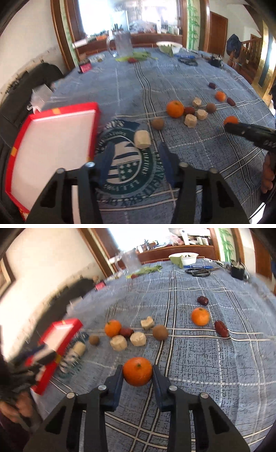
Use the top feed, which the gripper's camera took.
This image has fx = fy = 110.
If I drew a straight line from the pale chunk @ (142, 139) to the white floor @ (54, 146), how long would it be? Give it in centimeters.
18.0cm
Is distance camera to the white floor @ (54, 146) smaller than 39cm? Yes or no?
yes
For this photo, is the spot at pixel (181, 74) or the spot at pixel (67, 114) closer to the camera?
the spot at pixel (67, 114)
Range to the pale chunk @ (142, 139)? Give it in centimeters.
15.9cm
depth of the spot at pixel (183, 90)
Give it in centimeters.
25.9cm
The spot at pixel (76, 34) is how far from the pink box @ (84, 67)? Give it in centimeters.
101.1cm
Depth to the spot at pixel (65, 162), please. Give it in centimeters.
14.4cm
How far would I have to move to get from the spot at pixel (181, 74) to the spot at pixel (72, 90) in a straight line? Give it in centimeters.
37.9cm
